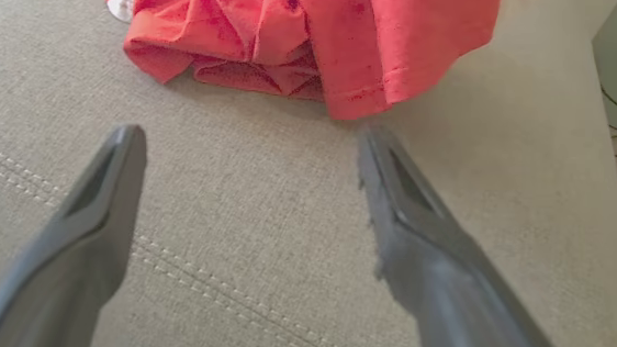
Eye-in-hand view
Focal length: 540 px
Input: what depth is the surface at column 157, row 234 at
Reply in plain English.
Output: The depth is 0.271 meters.
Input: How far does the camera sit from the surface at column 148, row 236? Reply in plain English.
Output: About 0.270 meters.
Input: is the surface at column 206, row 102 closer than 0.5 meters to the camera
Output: Yes.
